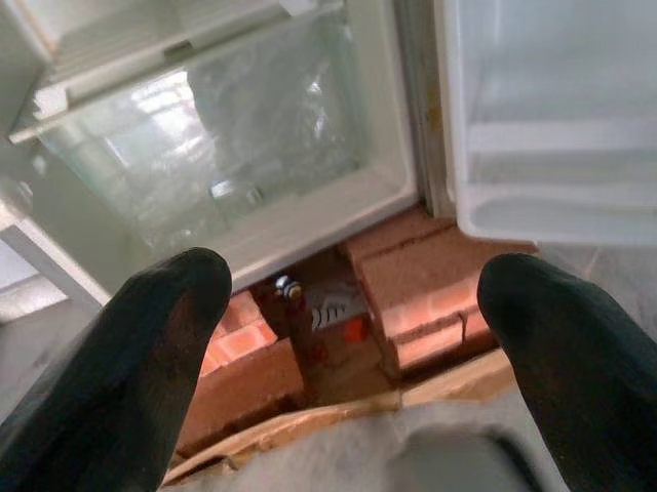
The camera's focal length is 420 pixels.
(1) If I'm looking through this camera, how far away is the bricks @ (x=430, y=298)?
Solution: approx. 501 millimetres
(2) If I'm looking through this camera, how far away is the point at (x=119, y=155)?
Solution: approx. 491 millimetres
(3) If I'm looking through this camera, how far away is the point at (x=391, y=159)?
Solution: approx. 556 millimetres
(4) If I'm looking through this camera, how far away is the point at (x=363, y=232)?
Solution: approx. 584 millimetres
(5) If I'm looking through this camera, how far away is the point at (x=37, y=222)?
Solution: approx. 402 millimetres
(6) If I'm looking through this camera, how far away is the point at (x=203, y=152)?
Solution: approx. 519 millimetres
